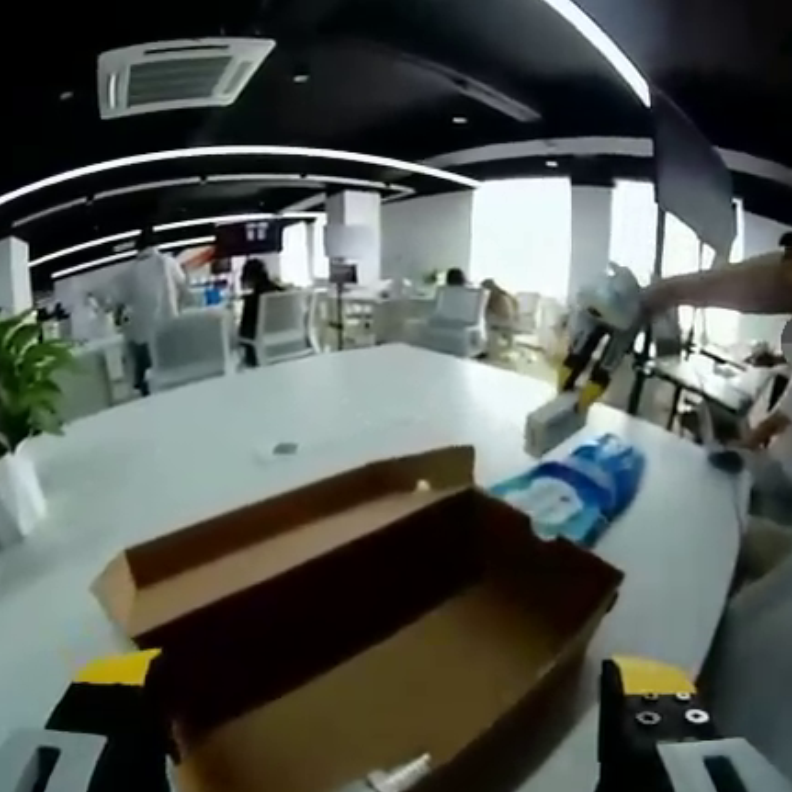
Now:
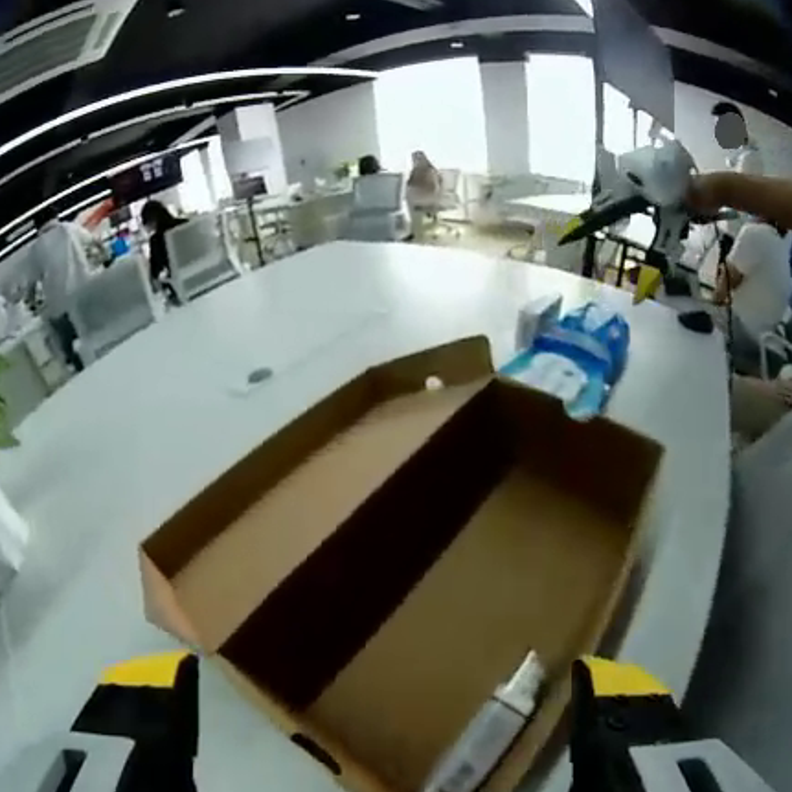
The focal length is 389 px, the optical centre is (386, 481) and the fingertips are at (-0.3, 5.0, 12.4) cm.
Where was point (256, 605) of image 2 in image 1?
[175, 616]
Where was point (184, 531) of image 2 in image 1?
[165, 552]
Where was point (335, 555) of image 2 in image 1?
[266, 604]
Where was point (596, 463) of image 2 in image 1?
[556, 584]
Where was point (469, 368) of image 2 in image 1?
[455, 476]
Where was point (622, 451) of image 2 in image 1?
[582, 572]
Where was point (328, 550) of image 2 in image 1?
[257, 595]
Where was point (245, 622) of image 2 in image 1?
[161, 626]
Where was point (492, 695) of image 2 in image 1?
[366, 778]
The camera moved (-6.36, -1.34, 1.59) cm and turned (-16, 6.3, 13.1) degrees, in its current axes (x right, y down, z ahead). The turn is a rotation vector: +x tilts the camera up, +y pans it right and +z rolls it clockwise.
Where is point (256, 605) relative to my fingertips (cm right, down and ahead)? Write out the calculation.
Match in image 1: (175, 616)
Lens distortion: too large to triangulate
Estimated depth ≈ 19.1 cm
Right of the camera ≈ -6.9 cm
Down from the camera ≈ 6.6 cm
Offset = (right, down, depth) - fingertips = (-6.9, 6.6, 19.1) - (-0.3, 5.0, 12.4) = (-6.6, 1.6, 6.7) cm
Between the fingers? no
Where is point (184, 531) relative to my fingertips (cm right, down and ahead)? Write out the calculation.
Match in image 1: (165, 552)
Lens distortion: too large to triangulate
Estimated depth ≈ 30.1 cm
Right of the camera ≈ -17.4 cm
Down from the camera ≈ 4.4 cm
Offset = (right, down, depth) - fingertips = (-17.4, 4.4, 30.1) - (-0.3, 5.0, 12.4) = (-17.1, -0.6, 17.7) cm
Between the fingers? no
